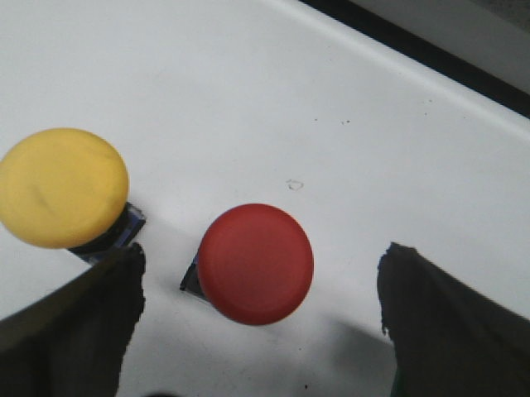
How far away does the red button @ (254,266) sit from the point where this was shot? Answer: about 13.0 centimetres
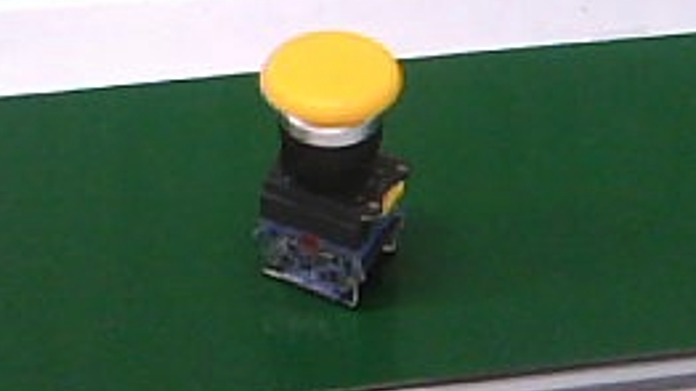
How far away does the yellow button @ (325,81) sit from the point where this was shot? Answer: about 35.3 centimetres
